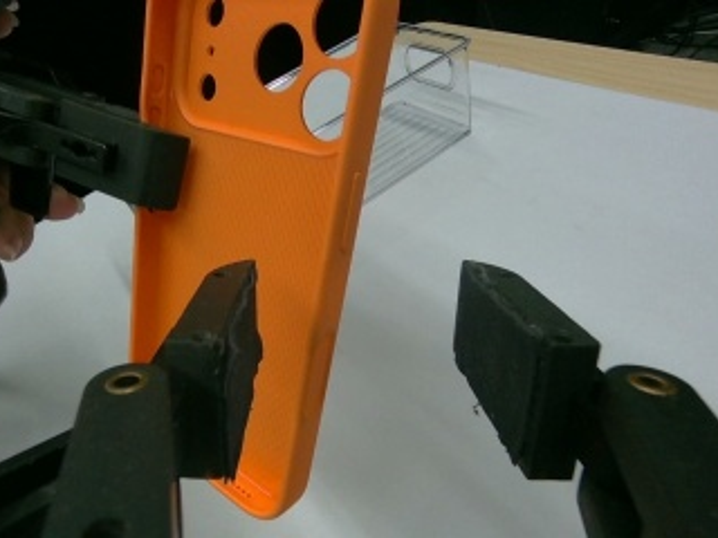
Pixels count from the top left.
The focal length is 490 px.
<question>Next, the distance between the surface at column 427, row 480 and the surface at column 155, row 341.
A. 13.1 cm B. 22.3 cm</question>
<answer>A</answer>
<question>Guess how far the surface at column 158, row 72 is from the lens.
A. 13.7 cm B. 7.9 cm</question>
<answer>A</answer>
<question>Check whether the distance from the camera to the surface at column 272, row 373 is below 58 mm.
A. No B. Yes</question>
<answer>A</answer>
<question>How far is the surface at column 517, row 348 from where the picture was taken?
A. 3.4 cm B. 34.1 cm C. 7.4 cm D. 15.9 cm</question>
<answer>C</answer>
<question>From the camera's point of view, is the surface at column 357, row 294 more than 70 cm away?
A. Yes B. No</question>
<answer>B</answer>
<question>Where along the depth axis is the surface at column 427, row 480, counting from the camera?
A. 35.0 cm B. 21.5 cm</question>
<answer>B</answer>
